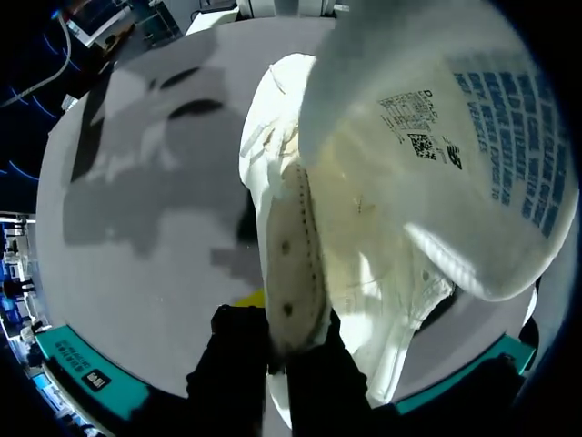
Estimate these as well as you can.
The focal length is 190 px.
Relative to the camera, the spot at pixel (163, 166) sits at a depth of 178 millimetres.
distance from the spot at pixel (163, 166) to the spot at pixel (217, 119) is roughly 79 millimetres
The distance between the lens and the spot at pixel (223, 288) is 170 millimetres.
